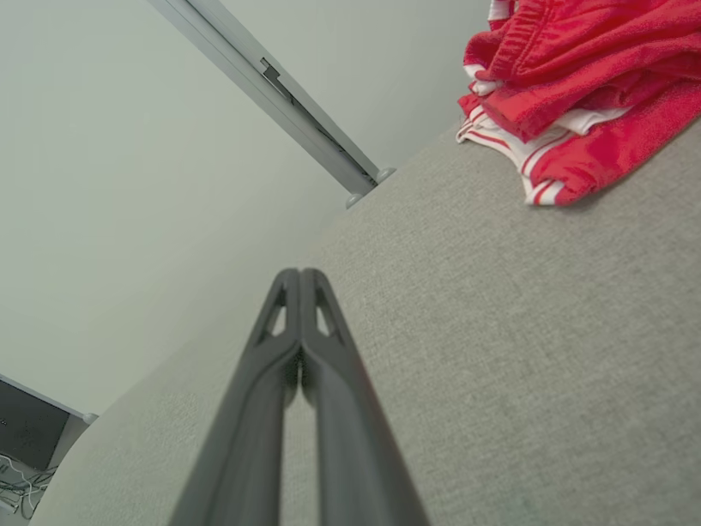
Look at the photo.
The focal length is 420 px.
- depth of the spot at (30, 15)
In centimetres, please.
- 52.1 cm.
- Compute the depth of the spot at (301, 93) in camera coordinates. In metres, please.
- 0.622 m.
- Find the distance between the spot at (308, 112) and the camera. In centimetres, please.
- 64.9 cm.
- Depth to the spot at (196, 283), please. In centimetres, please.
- 82.2 cm.
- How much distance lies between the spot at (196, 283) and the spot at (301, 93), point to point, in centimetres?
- 43.1 cm.
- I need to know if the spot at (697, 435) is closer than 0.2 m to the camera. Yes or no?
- Yes.
